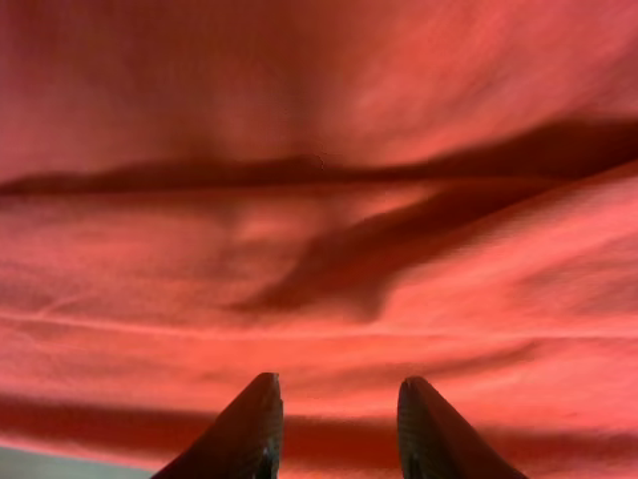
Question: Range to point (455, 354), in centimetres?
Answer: 13.7 centimetres

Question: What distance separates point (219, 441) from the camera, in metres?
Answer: 0.064 metres

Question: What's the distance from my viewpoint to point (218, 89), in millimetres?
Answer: 113 millimetres

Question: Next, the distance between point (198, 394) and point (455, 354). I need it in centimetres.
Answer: 10.7 centimetres

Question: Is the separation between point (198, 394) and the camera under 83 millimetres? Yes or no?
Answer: no

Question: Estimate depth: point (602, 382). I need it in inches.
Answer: 5.1 inches

